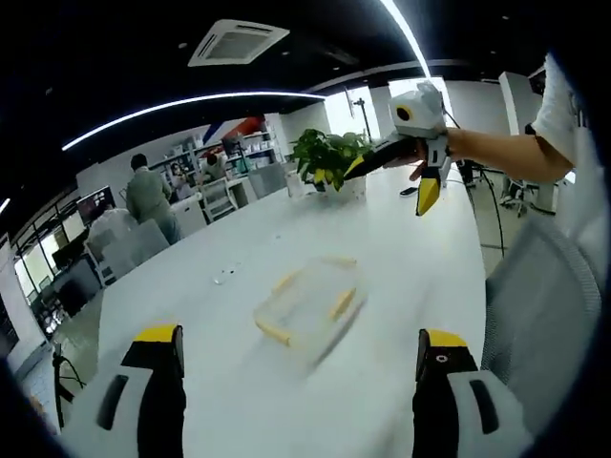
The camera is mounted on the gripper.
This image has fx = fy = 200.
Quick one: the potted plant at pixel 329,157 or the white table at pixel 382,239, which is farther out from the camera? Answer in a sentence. Comparing the potted plant at pixel 329,157 and the white table at pixel 382,239, the more distant object is the potted plant.
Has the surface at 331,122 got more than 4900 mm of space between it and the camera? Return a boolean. true
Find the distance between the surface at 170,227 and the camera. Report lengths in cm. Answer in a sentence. From the lens, the surface at 170,227 is about 162.3 cm away.
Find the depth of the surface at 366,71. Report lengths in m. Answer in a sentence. The range from the camera to the surface at 366,71 is 4.069 m.
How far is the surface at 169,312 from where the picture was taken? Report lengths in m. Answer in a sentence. The camera sees the surface at 169,312 at a depth of 0.415 m.
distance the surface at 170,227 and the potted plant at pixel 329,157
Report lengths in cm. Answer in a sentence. Between the surface at 170,227 and the potted plant at pixel 329,157, the distance is 163.8 cm.
